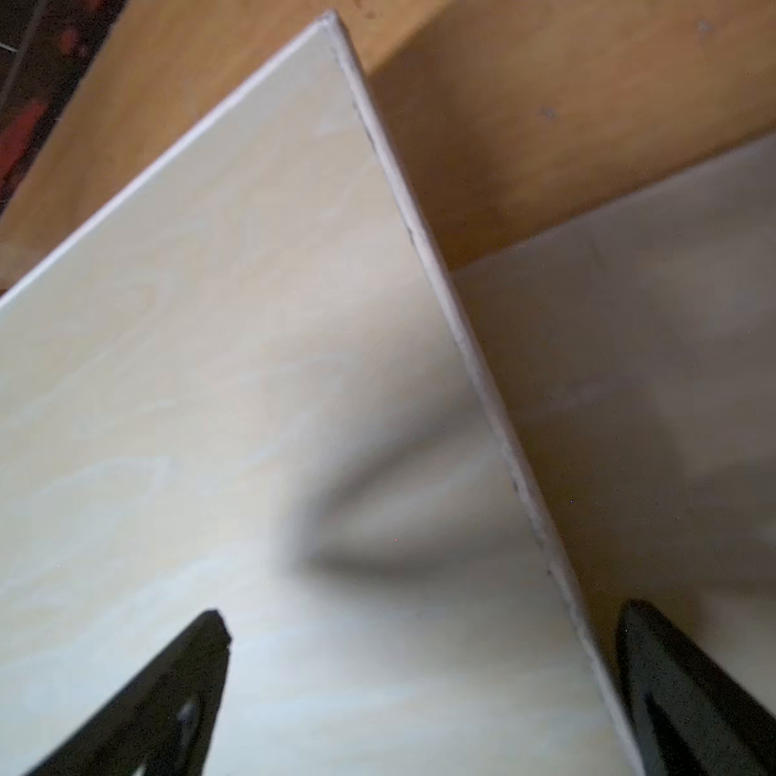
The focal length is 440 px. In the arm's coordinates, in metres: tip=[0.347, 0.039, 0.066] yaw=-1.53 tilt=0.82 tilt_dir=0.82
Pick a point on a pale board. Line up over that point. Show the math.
Pale board: at (204, 427)
Going straight down, the gripper lands at: (525, 572)
Gap right in the image: about -0.075 m
Gap up in the image: about 0.042 m
Image right, in the arm's axes = (cos(yaw), sin(yaw)) = (cos(-1.53), sin(-1.53)) = (0.041, -0.999)
Image up, in the arm's axes = (-sin(yaw), cos(yaw)) = (0.999, 0.041)
Move = gap right * image right + gap up * image up = -0.075 * (0.041, -0.999) + 0.042 * (0.999, 0.041) = (0.039, 0.077) m
Target = tip + move = (0.347, 0.039) + (0.039, 0.077) = (0.386, 0.116) m
Distance to move = sqrt(0.039^2 + 0.077^2) = 0.086 m
Already lined up (within 0.02 m)? 0.086 >= 0.02, so no
